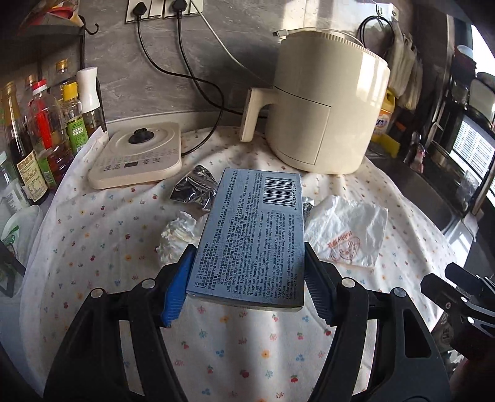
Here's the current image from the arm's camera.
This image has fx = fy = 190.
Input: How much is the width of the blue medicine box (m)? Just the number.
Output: 0.061
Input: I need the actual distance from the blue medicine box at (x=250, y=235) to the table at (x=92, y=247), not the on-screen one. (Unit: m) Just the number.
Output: 0.205
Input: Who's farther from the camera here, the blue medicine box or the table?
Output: table
